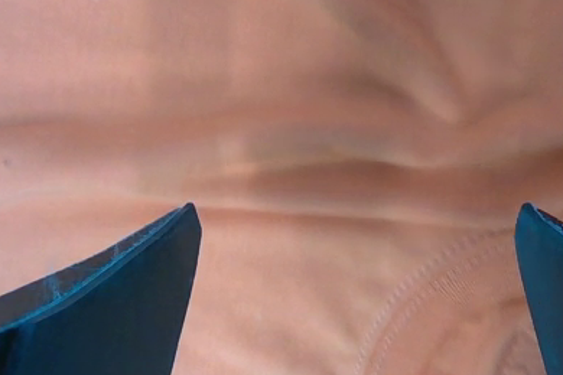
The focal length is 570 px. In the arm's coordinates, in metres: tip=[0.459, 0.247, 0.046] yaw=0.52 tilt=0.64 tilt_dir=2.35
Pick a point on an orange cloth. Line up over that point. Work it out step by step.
Orange cloth: pixel (357, 26)
Going straight down, the gripper lands at: (374, 186)
Error right in the image ≈ -0.005 m
Error up in the image ≈ 0.050 m
Image right, in the arm's axes = (cos(yaw), sin(yaw)) = (cos(0.52), sin(0.52)) = (0.868, 0.497)
Image up, in the arm's axes = (-sin(yaw), cos(yaw)) = (-0.497, 0.868)
Move = error right * image right + error up * image up = -0.005 * (0.868, 0.497) + 0.050 * (-0.497, 0.868) = (-0.029, 0.041) m
New position = tip + move = (0.459, 0.247) + (-0.029, 0.041) = (0.430, 0.288) m
Length of the move = sqrt((-0.029)^2 + 0.041^2) = 0.050 m
Lined up already (within 0.02 m)? 0.050 >= 0.02, so no
